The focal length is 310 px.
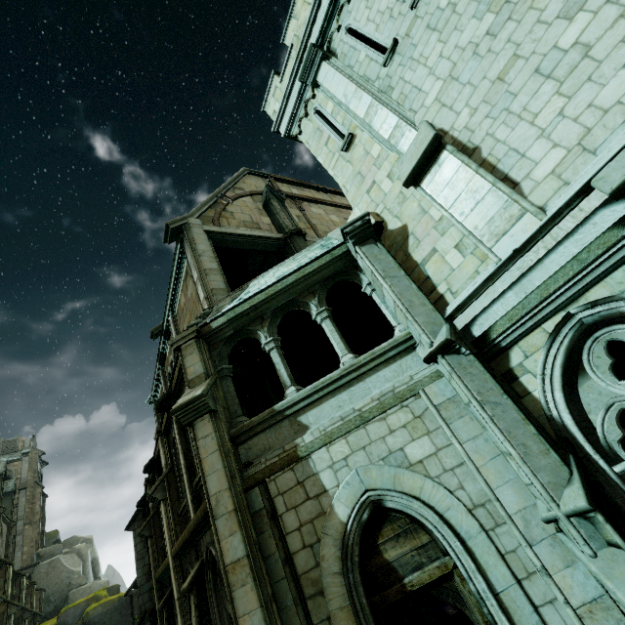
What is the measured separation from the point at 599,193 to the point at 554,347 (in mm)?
2097

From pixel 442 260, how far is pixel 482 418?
2848 millimetres

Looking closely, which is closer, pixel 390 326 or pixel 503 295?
pixel 503 295

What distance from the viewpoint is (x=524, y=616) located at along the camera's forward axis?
3945mm

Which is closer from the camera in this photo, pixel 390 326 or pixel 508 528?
pixel 508 528

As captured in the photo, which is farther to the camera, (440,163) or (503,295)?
(440,163)

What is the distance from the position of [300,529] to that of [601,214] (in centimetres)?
621

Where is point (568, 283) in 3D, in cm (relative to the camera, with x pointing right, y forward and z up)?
(346, 422, 39)

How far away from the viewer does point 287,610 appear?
4.64m

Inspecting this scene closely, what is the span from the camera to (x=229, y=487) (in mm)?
5391

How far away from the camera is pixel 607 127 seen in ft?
12.9

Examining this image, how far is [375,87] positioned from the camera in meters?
7.37

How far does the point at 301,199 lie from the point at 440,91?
12.1 metres

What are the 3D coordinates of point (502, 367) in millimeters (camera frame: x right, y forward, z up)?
(3117, 5129, -906)

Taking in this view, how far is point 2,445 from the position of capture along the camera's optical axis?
4403cm

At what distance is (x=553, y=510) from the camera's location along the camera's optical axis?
404 cm

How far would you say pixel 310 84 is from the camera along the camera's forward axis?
902 centimetres

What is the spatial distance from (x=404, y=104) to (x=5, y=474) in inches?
2035

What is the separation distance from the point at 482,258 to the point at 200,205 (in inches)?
430

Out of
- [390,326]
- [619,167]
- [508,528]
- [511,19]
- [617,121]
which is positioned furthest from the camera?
[390,326]

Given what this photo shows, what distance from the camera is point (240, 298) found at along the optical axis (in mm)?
8156

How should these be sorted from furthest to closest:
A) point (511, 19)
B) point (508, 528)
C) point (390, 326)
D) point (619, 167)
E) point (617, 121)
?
point (390, 326)
point (511, 19)
point (508, 528)
point (617, 121)
point (619, 167)

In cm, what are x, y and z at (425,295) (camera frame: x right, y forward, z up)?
(209, 578, 32)
